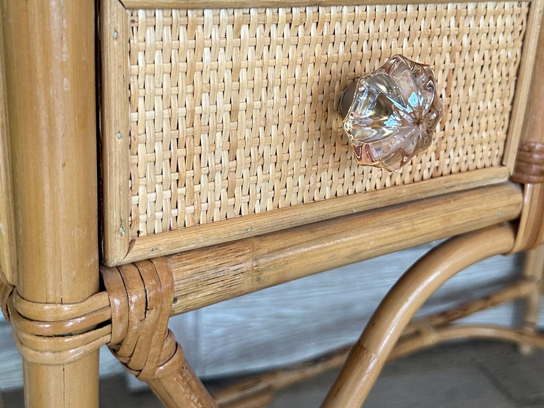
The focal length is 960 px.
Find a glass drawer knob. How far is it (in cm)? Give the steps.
Position in the image: (391, 113)
Edges: (364, 165), (417, 63)
Size in pixels = sqrt((417 - 364)**2 + (165 - 63)**2) = 115 px
True size ~ 5.1 cm
Depth = focal length * true size / size in pixels = 960 * 5.1 / 115 = 42.6 cm
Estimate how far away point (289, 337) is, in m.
0.990
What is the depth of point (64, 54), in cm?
35.3
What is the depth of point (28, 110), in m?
0.357
